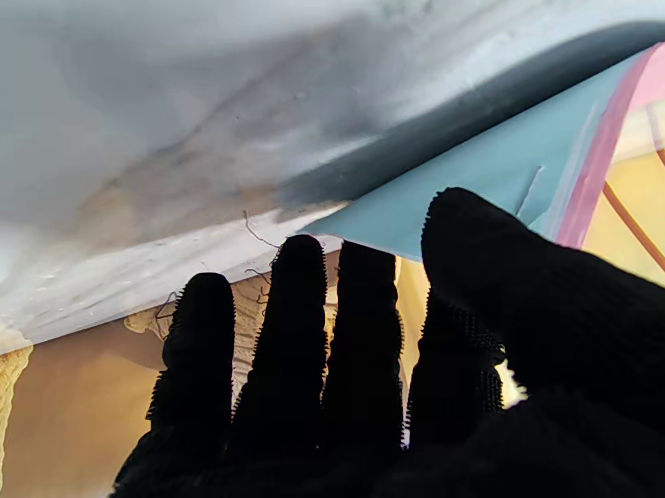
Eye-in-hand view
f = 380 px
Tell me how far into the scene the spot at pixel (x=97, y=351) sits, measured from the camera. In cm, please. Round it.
Relative to the camera, the spot at pixel (x=97, y=351) sits at a depth of 48 cm.
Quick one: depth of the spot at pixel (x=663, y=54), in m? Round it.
The estimated depth of the spot at pixel (x=663, y=54) from the camera is 0.11 m.
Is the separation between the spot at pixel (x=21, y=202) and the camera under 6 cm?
No.
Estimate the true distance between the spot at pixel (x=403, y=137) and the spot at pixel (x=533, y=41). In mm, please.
The direct distance between the spot at pixel (x=403, y=137) and the spot at pixel (x=533, y=41) works out to 45 mm.
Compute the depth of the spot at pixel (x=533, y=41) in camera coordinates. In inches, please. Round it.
The distance from the camera to the spot at pixel (x=533, y=41) is 3 in.
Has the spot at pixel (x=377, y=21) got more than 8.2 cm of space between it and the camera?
No.
